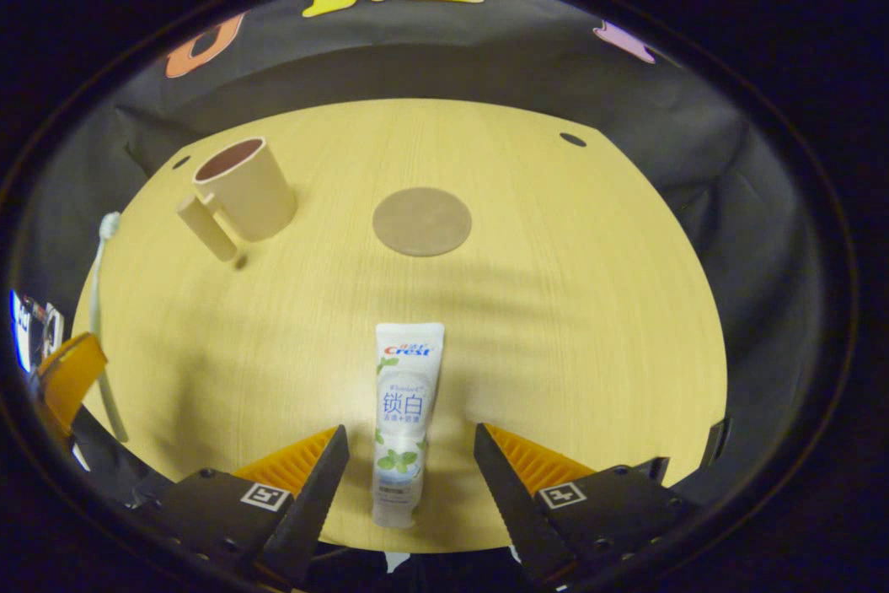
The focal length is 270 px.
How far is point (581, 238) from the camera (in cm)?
23.9
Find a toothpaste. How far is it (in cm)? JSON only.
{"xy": [409, 342], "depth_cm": 19.0}
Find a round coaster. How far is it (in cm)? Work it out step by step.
Pixel: (421, 222)
Edges: (372, 221), (471, 221)
Apparent size = 471 − 372 = 99 px
Physical size ≈ 9.5 cm
Depth = focal length × physical size / apparent size = 270 × 9.5 / 99 = 25.9 cm
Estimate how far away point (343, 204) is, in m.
0.259
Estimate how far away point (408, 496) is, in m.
0.140
